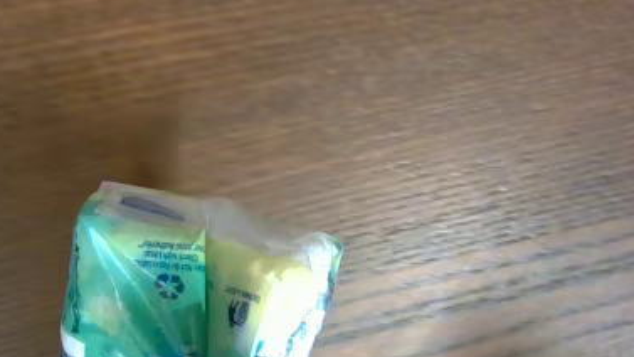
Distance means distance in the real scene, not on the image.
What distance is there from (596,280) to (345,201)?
89mm

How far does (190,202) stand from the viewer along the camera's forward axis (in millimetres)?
96

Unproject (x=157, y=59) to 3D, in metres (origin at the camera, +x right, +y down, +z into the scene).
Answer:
(-0.037, -0.028, 0.124)

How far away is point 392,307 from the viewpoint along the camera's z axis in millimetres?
157

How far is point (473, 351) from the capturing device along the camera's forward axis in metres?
0.17

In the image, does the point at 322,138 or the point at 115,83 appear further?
the point at 322,138

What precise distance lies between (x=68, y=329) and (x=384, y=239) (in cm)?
8.9

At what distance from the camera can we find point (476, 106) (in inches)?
6.17

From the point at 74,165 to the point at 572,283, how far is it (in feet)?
0.49

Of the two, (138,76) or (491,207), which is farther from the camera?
(491,207)

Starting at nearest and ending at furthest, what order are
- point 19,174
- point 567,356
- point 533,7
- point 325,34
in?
1. point 19,174
2. point 325,34
3. point 533,7
4. point 567,356

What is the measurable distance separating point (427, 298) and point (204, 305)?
0.297 ft

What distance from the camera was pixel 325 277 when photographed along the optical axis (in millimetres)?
101

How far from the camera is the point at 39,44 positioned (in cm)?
11.5

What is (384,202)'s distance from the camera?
15.1cm

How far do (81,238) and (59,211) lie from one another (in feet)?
0.14

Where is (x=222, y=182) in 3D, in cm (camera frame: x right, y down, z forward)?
(-2.4, 0.1, 13.4)

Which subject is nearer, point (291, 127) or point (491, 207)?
point (291, 127)

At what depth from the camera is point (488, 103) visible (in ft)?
0.52

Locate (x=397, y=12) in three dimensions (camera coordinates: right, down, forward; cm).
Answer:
(2.0, -4.2, 14.4)

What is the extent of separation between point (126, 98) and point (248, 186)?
36mm

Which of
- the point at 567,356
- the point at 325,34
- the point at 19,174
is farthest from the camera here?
the point at 567,356

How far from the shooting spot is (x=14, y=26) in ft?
0.37
